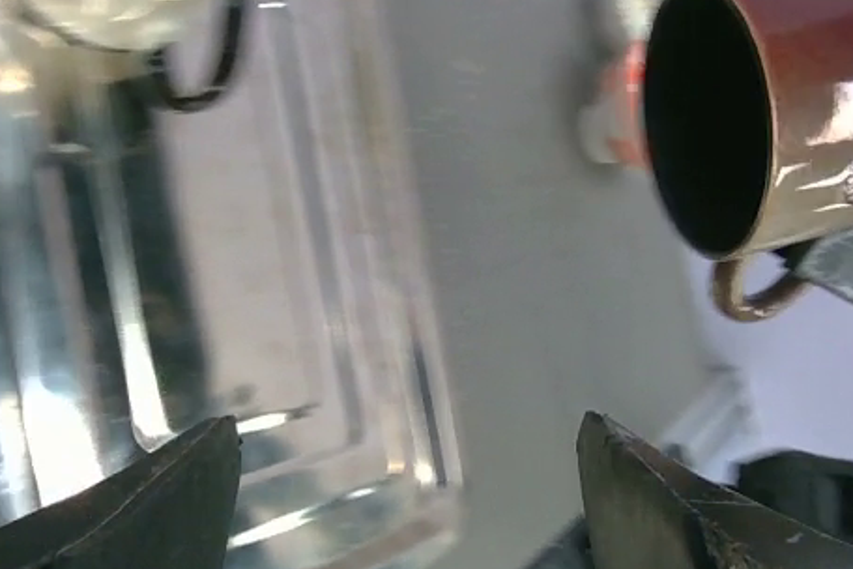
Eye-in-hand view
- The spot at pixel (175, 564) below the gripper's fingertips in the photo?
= yes
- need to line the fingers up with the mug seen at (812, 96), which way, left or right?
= right
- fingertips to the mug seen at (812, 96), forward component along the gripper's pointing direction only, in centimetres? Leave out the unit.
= 5.0
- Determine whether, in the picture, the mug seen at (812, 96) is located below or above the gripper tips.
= above
